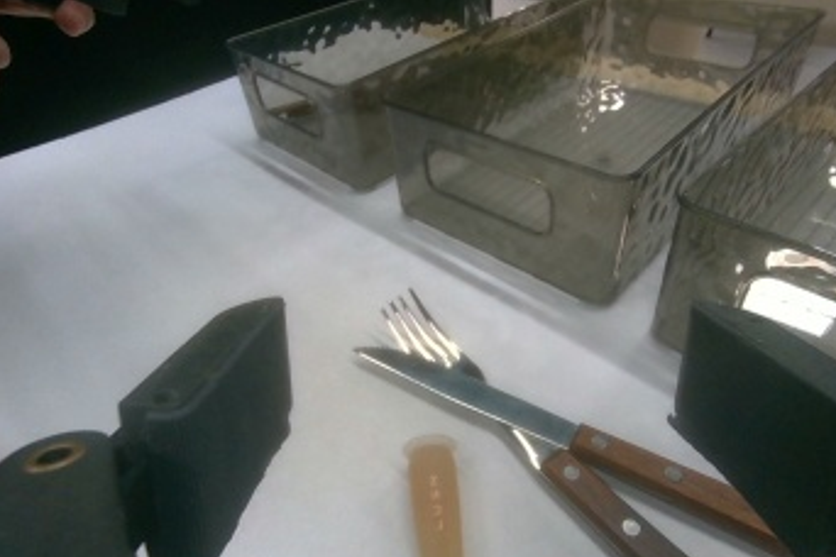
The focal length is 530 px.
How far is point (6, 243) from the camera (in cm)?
35.9
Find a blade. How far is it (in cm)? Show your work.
Pixel: (443, 382)
Opposite edges: (367, 347), (570, 437)
Apparent size = sqrt((570 - 367)^2 + (437 - 347)^2) = 222 px
Actual size: about 10.1 cm
Depth = focal length * actual size / apparent size = 530 * 10.1 / 222 = 24.1 cm
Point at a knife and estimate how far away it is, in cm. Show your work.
Pixel: (580, 443)
Opposite edges: (559, 487), (584, 426)
Apparent size = sqrt((584 - 559)^2 + (487 - 426)^2) = 66 px
Actual size: about 2.6 cm
Depth = focal length * actual size / apparent size = 530 * 2.6 / 66 = 20.9 cm
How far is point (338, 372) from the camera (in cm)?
25.3
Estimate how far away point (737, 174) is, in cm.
24.1
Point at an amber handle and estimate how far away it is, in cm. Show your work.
Pixel: (649, 553)
Opposite edges: (609, 542), (635, 513)
Apparent size = sqrt((635 - 609)^2 + (542 - 513)^2) = 39 px
Actual size: about 1.3 cm
Depth = focal length * actual size / apparent size = 530 * 1.3 / 39 = 17.7 cm
